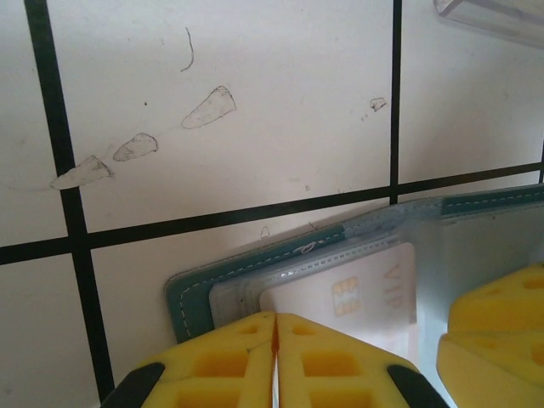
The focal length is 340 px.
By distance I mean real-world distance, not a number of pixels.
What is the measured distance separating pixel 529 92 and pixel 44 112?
7.20 inches

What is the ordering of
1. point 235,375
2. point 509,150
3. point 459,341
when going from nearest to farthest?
1. point 235,375
2. point 459,341
3. point 509,150

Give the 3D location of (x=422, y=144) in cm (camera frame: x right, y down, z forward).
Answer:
(5.6, -2.3, 12.4)

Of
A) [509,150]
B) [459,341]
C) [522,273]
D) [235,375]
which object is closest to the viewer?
[235,375]

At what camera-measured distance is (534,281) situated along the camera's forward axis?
10.9cm

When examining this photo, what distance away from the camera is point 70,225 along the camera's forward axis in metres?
0.077

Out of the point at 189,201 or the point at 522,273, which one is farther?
the point at 522,273

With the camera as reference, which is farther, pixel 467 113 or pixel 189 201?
pixel 467 113

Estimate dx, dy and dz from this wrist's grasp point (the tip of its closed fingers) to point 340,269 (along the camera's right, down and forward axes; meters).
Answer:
(0.019, -0.015, 0.006)

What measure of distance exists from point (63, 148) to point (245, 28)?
5.3 cm

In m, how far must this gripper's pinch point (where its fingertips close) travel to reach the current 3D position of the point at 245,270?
0.018

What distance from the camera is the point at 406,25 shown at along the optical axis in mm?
111

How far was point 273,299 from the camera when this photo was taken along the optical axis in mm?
93

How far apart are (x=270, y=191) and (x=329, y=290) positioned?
1.33 inches

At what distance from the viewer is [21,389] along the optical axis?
78 mm

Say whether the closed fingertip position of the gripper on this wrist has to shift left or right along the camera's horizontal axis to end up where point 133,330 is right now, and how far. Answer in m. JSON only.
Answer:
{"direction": "left", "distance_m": 0.037}

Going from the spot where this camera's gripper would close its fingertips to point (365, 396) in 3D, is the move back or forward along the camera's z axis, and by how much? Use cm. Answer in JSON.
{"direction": "back", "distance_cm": 3.7}

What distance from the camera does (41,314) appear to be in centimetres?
7.7

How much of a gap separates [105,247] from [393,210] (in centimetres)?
9.0

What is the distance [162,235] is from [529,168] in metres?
0.169

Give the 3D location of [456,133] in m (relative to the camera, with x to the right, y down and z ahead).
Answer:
(0.073, -0.029, 0.131)

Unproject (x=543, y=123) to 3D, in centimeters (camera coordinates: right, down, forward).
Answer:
(12.9, -3.9, 15.7)

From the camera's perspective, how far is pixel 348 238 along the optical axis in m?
0.108

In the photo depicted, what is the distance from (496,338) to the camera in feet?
0.286

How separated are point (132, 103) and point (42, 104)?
18 mm

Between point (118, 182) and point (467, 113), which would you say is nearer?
point (118, 182)

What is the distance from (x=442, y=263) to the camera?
0.379 ft
